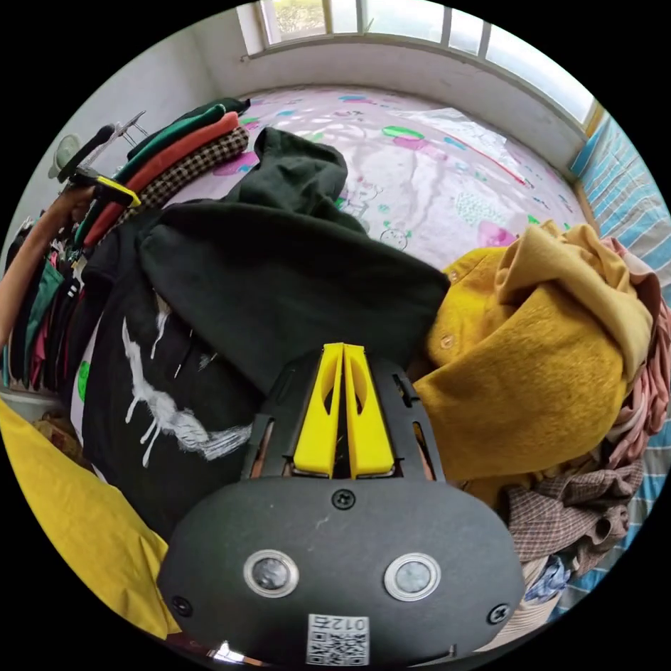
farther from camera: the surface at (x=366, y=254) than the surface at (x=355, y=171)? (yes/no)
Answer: no
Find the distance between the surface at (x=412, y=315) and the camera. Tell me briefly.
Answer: Roughly 0.197 meters.
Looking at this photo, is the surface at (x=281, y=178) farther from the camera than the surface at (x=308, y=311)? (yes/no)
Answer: yes
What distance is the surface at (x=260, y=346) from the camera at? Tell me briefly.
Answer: Its depth is about 0.219 meters.
